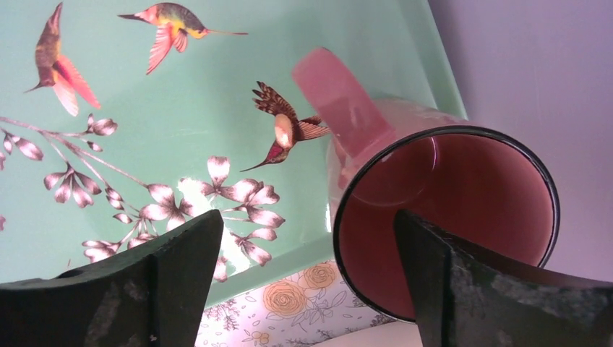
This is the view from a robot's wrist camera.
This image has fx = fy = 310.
Query: Taking max over x of the image's centre point and the green floral tray at 139,146, which would be picked, the object or the centre?
Result: The centre
Query: Dragging the pink mug at 418,162 to the right in the image: toward the centre or away from the centre?
Result: Away from the centre
Query: From the camera's view, which side of the gripper is the pink mug at 418,162 not on, left or right?
Result: Left
